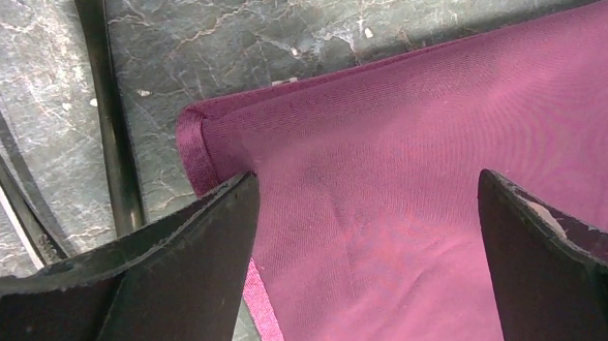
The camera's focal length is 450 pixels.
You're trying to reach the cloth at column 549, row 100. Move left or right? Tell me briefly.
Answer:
right
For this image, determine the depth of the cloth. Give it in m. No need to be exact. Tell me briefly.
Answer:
The depth is 0.20 metres.
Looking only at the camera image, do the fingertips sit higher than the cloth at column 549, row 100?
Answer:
No.
